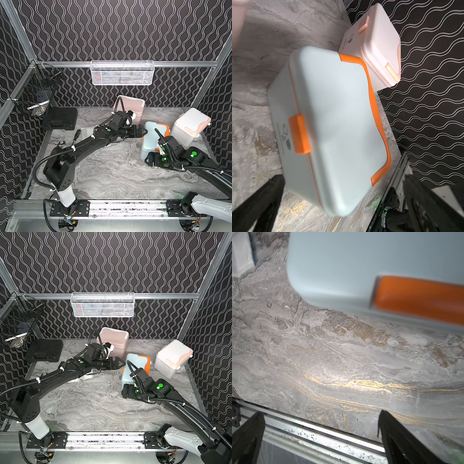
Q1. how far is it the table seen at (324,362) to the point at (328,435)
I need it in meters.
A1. 0.153

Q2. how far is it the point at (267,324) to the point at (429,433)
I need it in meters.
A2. 0.367

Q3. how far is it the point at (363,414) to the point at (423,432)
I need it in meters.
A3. 0.095

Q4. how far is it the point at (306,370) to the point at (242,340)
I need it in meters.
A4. 0.197

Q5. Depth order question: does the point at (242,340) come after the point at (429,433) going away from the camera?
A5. yes

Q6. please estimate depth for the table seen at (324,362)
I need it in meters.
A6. 0.262

